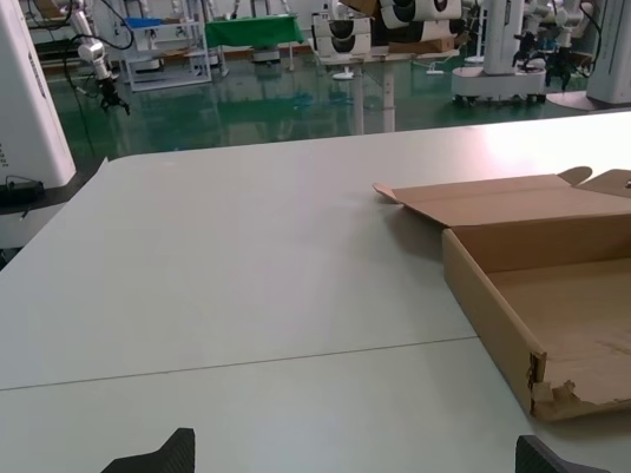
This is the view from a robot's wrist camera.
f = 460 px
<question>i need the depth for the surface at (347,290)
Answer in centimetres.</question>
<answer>44.5 cm</answer>
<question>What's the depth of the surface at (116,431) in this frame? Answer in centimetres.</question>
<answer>30.6 cm</answer>
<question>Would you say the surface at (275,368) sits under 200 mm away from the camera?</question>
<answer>no</answer>
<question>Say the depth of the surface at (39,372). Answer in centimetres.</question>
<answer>36.7 cm</answer>
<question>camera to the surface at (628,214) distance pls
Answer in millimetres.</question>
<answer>418 mm</answer>
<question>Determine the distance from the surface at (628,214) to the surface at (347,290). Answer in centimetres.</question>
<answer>27.0 cm</answer>
